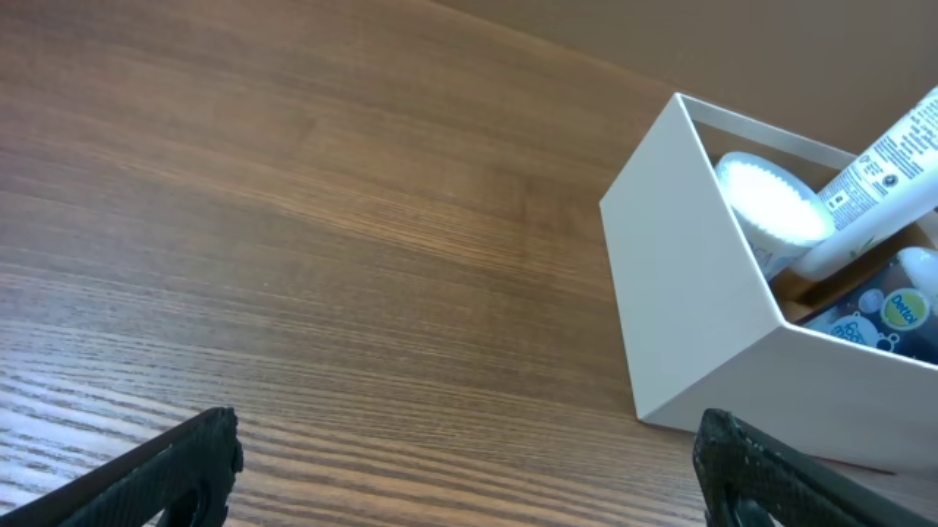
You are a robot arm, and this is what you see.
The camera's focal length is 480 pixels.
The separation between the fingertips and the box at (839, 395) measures 22.0cm.
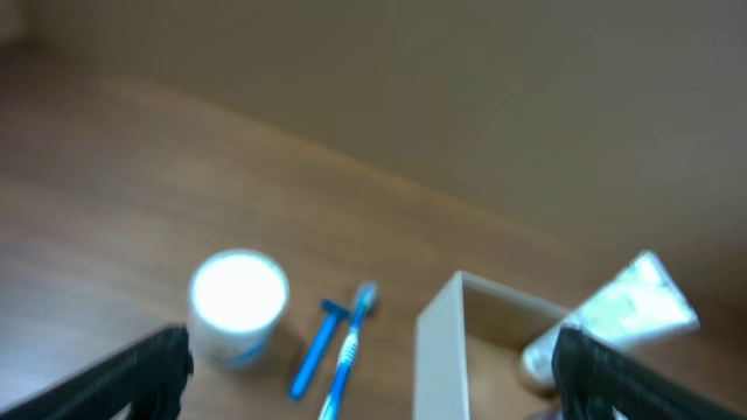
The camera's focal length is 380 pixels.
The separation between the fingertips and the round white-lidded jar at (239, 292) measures 27.1cm.
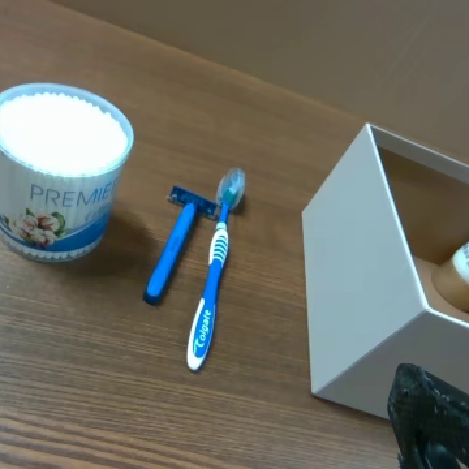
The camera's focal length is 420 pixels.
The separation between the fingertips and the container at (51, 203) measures 16.7cm.
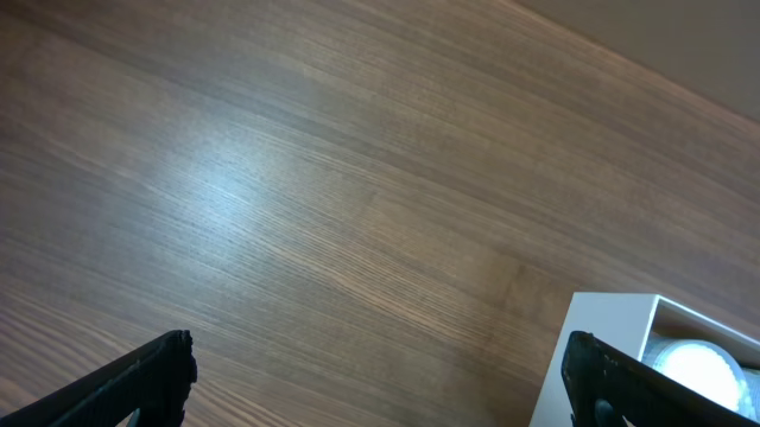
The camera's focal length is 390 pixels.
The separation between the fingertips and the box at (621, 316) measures 30.0cm.
